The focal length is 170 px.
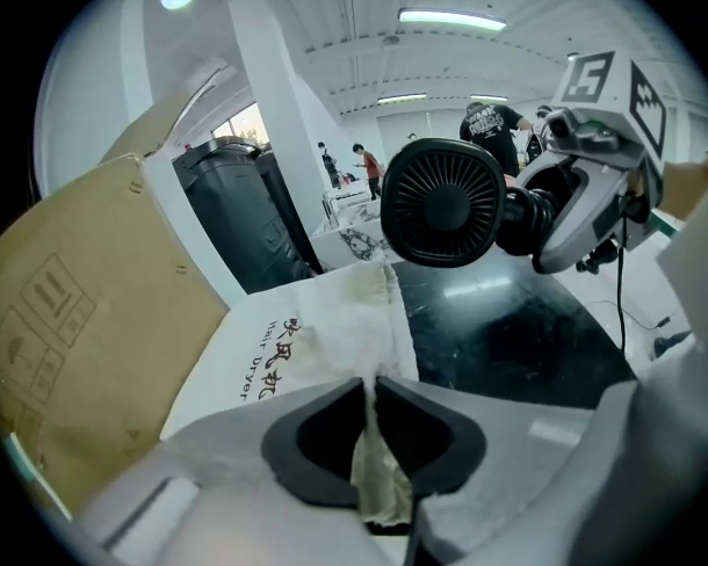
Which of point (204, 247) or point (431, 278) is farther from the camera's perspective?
point (204, 247)

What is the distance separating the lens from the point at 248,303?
0.880ft

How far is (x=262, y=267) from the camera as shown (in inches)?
29.08

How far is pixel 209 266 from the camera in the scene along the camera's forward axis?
1.436 feet

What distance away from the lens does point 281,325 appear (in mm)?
211

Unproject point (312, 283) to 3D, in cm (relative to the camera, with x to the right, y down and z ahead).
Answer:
(-5.9, 0.1, 24.9)

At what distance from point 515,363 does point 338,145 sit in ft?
17.160

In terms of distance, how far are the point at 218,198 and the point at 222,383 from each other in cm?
69.9

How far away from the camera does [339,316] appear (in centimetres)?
18.5

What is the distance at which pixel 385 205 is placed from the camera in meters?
0.084

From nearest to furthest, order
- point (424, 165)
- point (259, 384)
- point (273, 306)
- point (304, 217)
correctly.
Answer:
point (424, 165) → point (259, 384) → point (273, 306) → point (304, 217)

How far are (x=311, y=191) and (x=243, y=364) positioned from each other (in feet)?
3.614

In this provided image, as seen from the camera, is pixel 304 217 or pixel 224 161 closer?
pixel 224 161

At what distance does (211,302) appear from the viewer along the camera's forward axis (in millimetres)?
239

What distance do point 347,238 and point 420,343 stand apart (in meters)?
0.588

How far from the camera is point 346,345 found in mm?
155

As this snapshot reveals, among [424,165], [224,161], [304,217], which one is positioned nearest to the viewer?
[424,165]

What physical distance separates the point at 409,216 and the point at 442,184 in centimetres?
2.3

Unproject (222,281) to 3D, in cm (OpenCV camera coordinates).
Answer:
(-40.9, -0.8, 47.6)

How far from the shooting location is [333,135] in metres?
3.661

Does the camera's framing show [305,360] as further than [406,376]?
Yes

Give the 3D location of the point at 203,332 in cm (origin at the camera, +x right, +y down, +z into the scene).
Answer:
(-22.7, 7.2, 21.4)

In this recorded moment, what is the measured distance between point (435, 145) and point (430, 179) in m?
0.016
